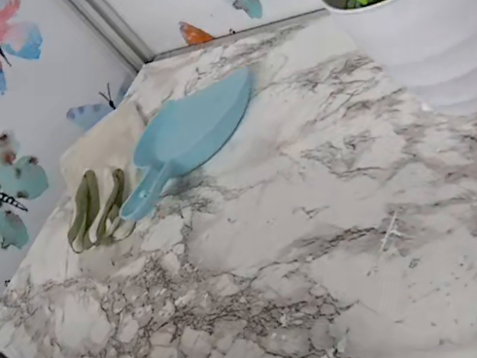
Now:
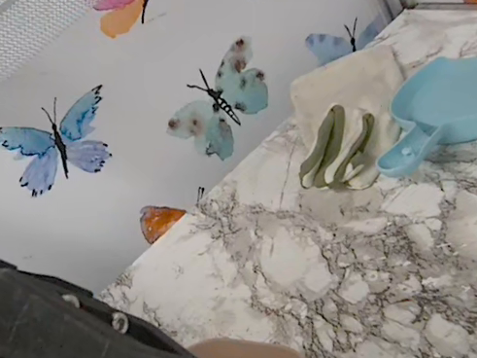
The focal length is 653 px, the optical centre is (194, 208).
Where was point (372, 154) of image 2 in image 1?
[124, 204]
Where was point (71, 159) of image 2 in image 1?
out of view
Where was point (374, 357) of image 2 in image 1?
out of view
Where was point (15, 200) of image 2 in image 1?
out of view
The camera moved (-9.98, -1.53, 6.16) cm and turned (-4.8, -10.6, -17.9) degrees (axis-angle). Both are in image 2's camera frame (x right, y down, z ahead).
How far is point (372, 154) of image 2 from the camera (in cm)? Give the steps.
In image 1: (124, 204)
Lens distortion: small
With the camera's turn undone = (124, 204) rotated by (4.8, 10.6, 17.9) degrees = (256, 147)
Parallax in x = 256 - 372 = -116 px
Pixels from centre = 256 - 194 = 62 px
Depth = (focal length · move right - pixels from centre · move ahead) / parallax = (653 · (-9.98) - 62 · 6.16) / (-116) = (-6516.94 - 381.92) / (-116) = -6898.86 / (-116) = 59.5 cm
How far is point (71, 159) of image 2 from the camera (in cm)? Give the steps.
In image 1: out of view, so can't triangulate
Depth ≈ 76.5 cm
